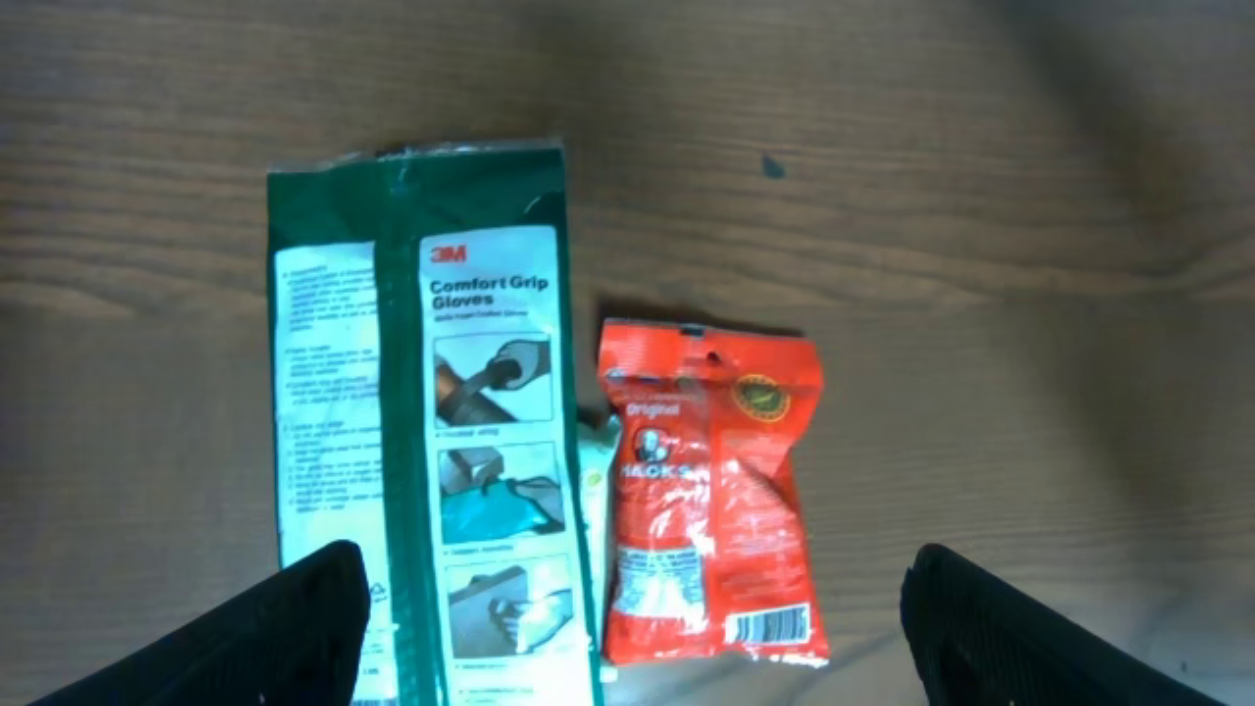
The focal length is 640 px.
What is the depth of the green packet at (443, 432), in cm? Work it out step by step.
True span ≈ 13.1 cm
Endpoints: (276, 447), (573, 421)
Apparent span = sqrt((573 - 276)^2 + (447 - 421)^2) = 298 px
Distance = focal length * true span / apparent span = 640 * 13.1 / 298 = 28.1 cm
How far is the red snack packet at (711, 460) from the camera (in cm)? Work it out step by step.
True span ≈ 15.3 cm
Endpoints: (709, 330), (716, 653)
Apparent span = sqrt((716 - 709)^2 + (653 - 330)^2) = 323 px
Distance = focal length * true span / apparent span = 640 * 15.3 / 323 = 30.3 cm
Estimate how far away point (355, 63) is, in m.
0.311
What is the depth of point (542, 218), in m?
0.286
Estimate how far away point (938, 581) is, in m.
0.086
